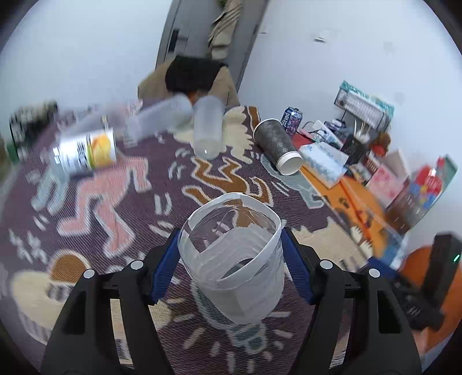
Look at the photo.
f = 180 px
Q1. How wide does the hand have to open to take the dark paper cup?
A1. 66mm

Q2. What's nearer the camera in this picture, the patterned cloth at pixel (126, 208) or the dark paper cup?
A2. The patterned cloth is closer to the camera.

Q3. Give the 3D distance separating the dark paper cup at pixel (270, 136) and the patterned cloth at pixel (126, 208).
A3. It comes to 336mm.

